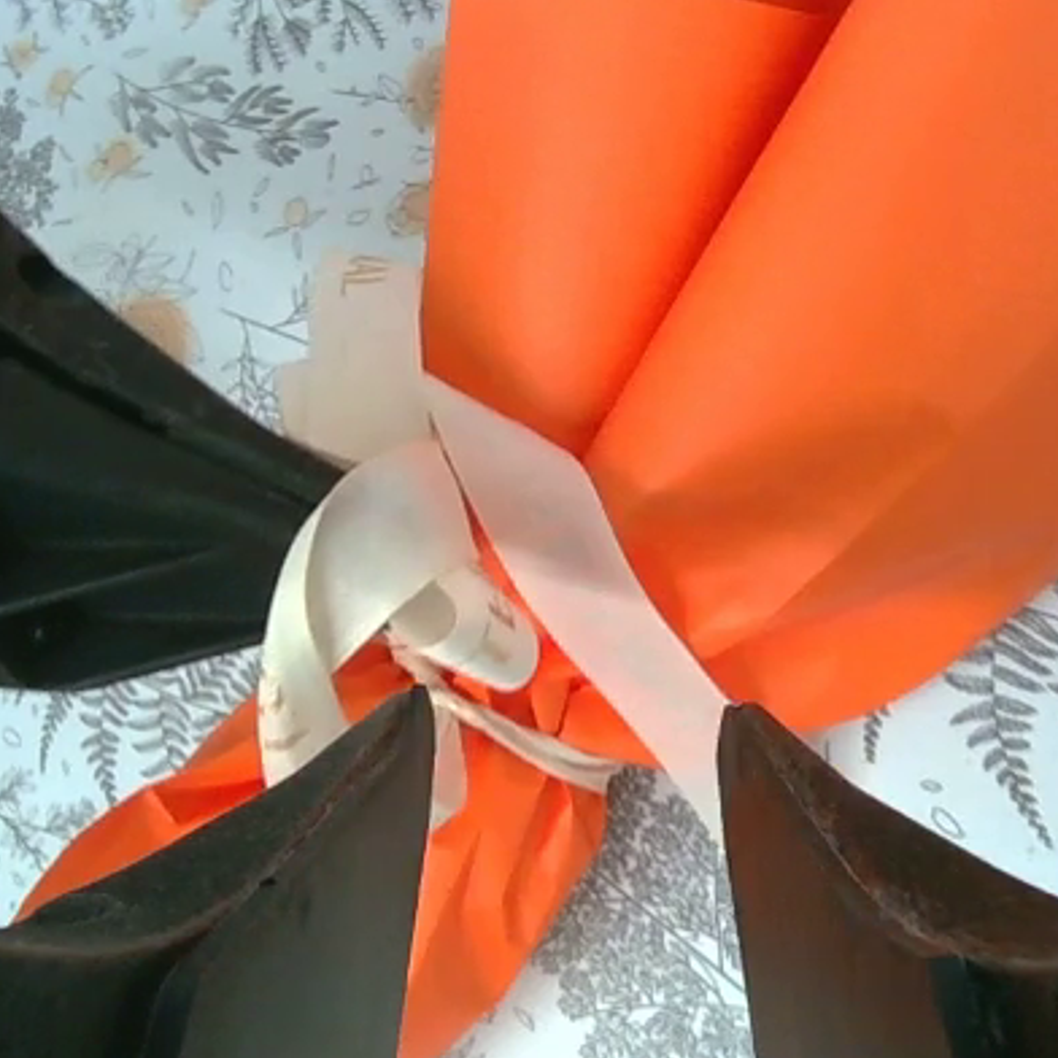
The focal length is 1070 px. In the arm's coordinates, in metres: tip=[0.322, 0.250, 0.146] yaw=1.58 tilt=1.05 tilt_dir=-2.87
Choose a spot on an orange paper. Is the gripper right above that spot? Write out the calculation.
Orange paper: pixel (883, 292)
Where the gripper would land: (798, 721)
Offset right in the picture ≈ 0.037 m
Offset up in the picture ≈ 0.074 m
Picture right, in the arm's axes = (cos(yaw), sin(yaw)) = (cos(1.58), sin(1.58)) = (-0.009, 1.000)
Picture up, in the arm's axes = (-sin(yaw), cos(yaw)) = (-1.000, -0.009)
Move = offset right * picture right + offset up * picture up = 0.037 * (-0.009, 1.000) + 0.074 * (-1.000, -0.009) = (-0.074, 0.036) m
Goal = tip + move = (0.322, 0.250) + (-0.074, 0.036) = (0.248, 0.286) m
Distance to move = sqrt((-0.074)^2 + 0.036^2) = 0.082 m
Lined up (within 0.02 m)? 0.082 >= 0.02, so no
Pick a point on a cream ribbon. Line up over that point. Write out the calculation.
Cream ribbon: pixel (384, 557)
Where the gripper would land: (798, 721)
Offset right in the picture ≈ -0.038 m
Offset up in the picture ≈ 0.026 m
Picture right, in the arm's axes = (cos(yaw), sin(yaw)) = (cos(1.58), sin(1.58)) = (-0.009, 1.000)
Picture up, in the arm's axes = (-sin(yaw), cos(yaw)) = (-1.000, -0.009)
Move = offset right * picture right + offset up * picture up = -0.038 * (-0.009, 1.000) + 0.026 * (-1.000, -0.009) = (-0.026, -0.038) m
Goal = tip + move = (0.322, 0.250) + (-0.026, -0.038) = (0.296, 0.212) m
Distance to move = sqrt((-0.026)^2 + (-0.038)^2) = 0.046 m
Lined up to begin with (within 0.02 m)? 0.046 >= 0.02, so no
